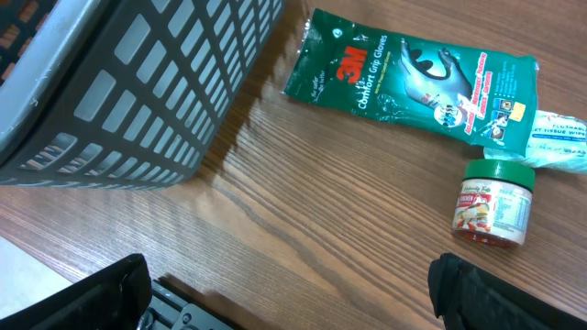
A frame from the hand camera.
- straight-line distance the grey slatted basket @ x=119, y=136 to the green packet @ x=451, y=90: 36.3 cm
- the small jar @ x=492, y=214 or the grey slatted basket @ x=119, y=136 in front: the grey slatted basket
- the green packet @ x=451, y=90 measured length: 29.5 cm
